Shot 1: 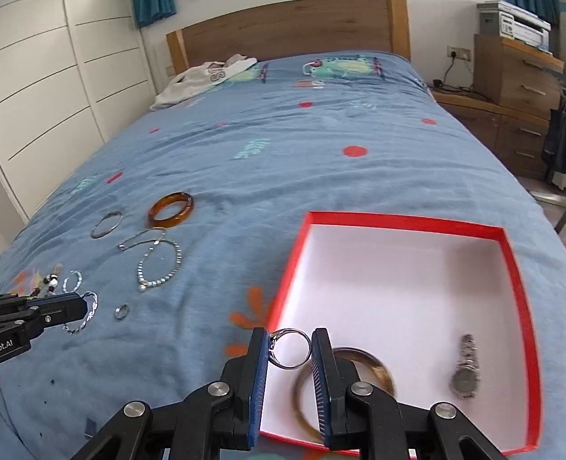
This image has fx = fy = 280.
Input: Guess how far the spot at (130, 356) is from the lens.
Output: Roughly 0.218 m
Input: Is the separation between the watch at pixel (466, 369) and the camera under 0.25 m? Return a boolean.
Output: True
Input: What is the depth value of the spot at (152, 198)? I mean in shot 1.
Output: Roughly 0.444 m
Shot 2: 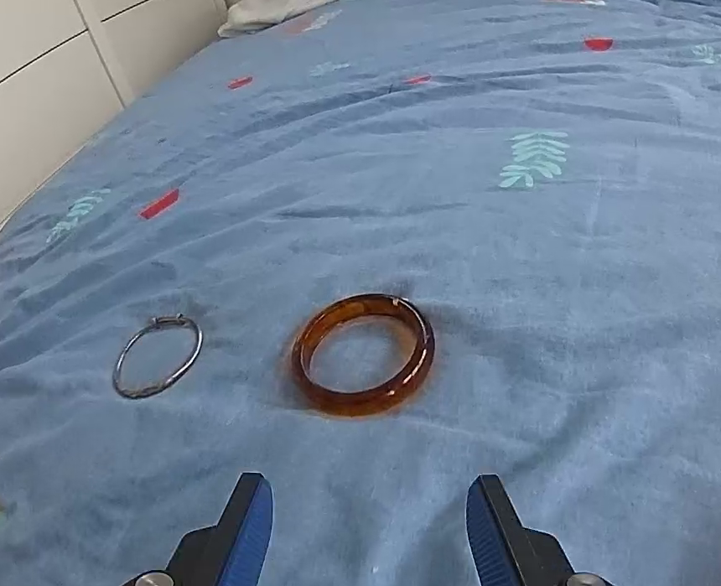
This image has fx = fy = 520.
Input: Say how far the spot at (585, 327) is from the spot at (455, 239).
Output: Roughly 0.109 m
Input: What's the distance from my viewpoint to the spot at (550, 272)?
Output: Roughly 0.283 m
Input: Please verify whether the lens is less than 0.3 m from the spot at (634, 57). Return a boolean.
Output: False
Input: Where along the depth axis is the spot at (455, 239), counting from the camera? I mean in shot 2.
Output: Roughly 0.325 m
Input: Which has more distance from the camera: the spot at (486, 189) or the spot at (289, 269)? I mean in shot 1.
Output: The spot at (486, 189)
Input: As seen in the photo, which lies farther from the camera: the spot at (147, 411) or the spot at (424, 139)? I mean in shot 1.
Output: The spot at (424, 139)
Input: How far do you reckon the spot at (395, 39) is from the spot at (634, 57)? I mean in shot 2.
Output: Roughly 0.377 m
